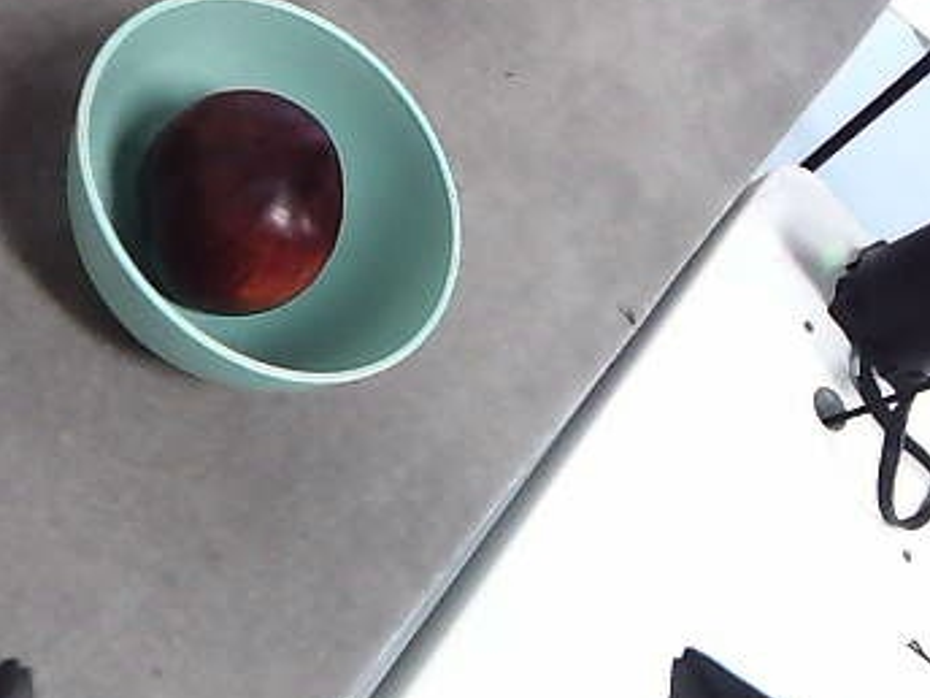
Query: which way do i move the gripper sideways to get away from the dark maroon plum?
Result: right
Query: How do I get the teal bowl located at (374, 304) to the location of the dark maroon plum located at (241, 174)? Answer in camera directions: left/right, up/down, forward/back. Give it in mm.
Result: left by 37 mm; up by 33 mm; back by 41 mm
